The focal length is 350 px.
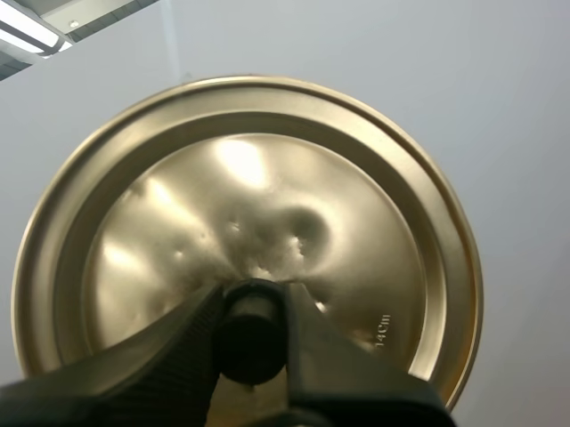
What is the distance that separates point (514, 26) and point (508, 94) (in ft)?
0.233

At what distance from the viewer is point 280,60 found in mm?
370

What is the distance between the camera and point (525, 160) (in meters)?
0.388

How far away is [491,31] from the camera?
1.203 feet

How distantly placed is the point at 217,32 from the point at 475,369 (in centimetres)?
51.0

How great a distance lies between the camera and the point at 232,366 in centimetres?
10.8

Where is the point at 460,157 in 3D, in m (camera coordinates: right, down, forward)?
(0.187, -0.061, 0.380)

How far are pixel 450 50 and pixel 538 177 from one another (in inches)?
6.99

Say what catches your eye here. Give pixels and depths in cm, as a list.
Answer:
- black knob (250,331): 10.6 cm

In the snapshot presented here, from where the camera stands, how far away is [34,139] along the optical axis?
370mm

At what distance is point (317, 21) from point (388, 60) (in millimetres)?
86

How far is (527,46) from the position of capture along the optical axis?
0.370 m

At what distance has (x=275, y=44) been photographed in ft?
1.211

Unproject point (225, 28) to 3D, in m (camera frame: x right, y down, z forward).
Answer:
(-0.070, -0.197, 0.367)

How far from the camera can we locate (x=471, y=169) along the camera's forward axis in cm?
38.2
